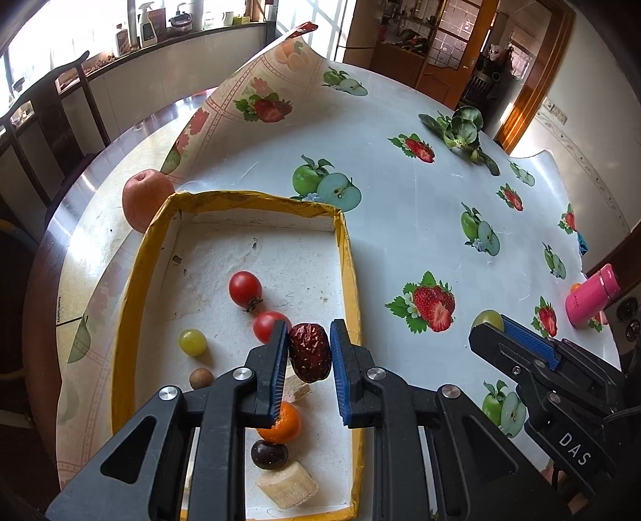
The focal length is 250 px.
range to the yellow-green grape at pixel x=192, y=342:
0.178 m
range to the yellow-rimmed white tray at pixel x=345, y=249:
0.229 m
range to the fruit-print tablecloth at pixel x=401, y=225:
0.298 m
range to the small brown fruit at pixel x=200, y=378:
0.164 m
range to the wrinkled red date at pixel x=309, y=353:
0.109 m
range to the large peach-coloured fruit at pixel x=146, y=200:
0.214 m
